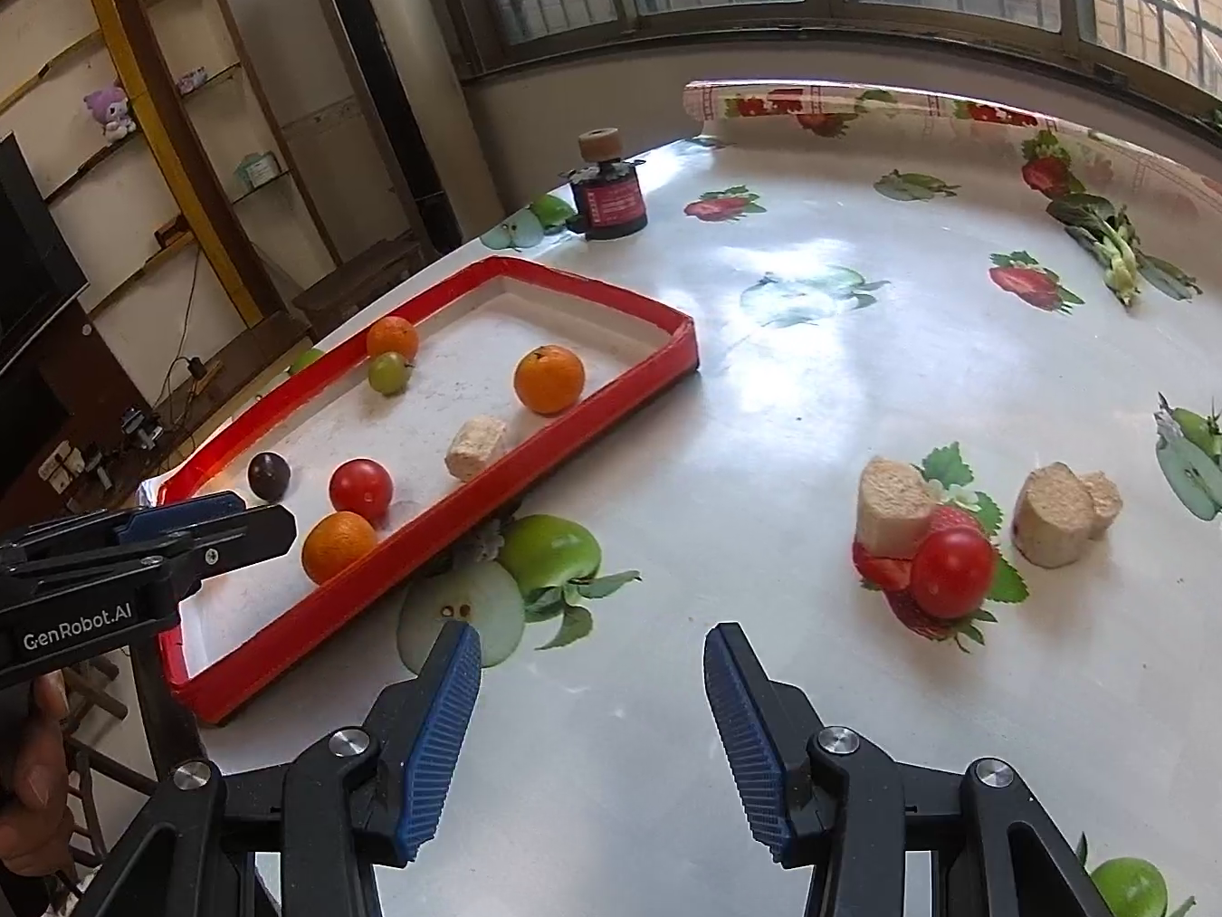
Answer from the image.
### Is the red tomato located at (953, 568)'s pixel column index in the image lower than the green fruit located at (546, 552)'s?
no

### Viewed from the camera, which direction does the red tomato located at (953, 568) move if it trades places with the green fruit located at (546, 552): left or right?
left

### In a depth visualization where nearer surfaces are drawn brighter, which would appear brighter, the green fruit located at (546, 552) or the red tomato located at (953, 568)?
the red tomato

